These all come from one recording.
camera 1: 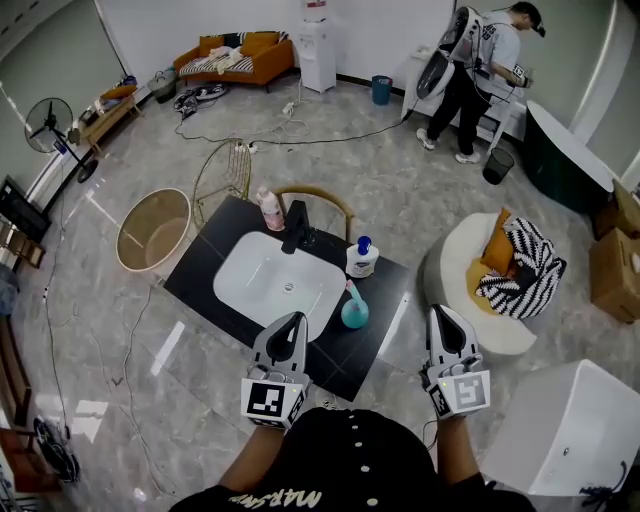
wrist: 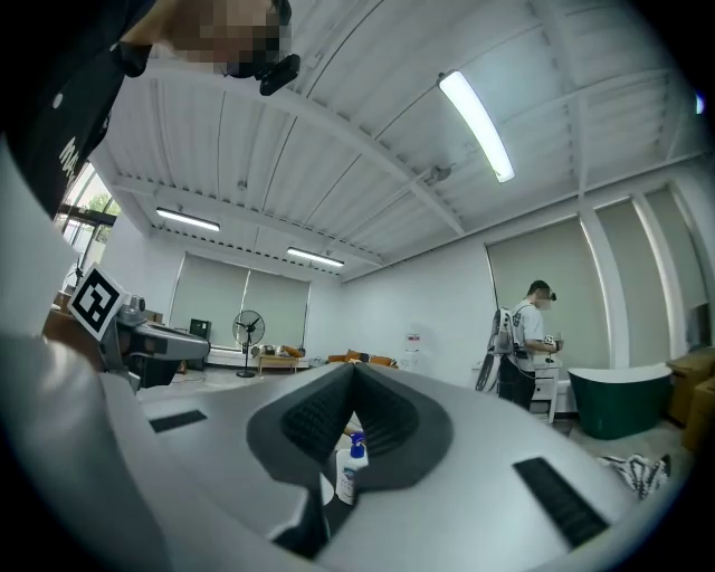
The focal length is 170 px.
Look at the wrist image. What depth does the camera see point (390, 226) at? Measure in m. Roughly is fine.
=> 2.7 m
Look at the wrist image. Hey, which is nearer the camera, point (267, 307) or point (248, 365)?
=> Point (248, 365)
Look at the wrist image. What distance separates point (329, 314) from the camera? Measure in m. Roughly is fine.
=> 4.8 m
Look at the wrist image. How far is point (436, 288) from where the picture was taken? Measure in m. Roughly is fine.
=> 2.8 m
